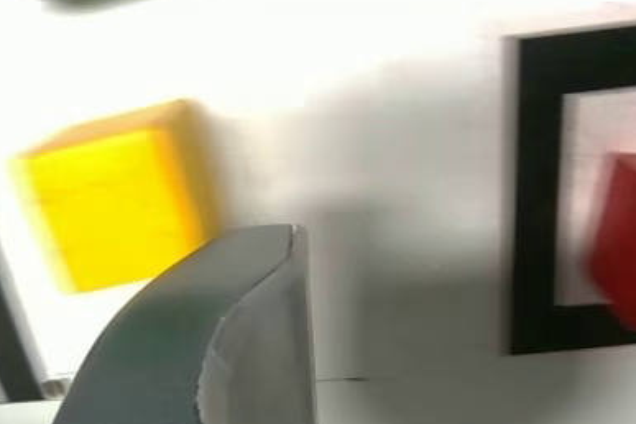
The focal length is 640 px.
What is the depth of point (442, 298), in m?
0.218
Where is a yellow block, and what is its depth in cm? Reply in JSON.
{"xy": [119, 193], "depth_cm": 16.3}
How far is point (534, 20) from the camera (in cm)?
17.8
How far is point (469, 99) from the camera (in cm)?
18.8
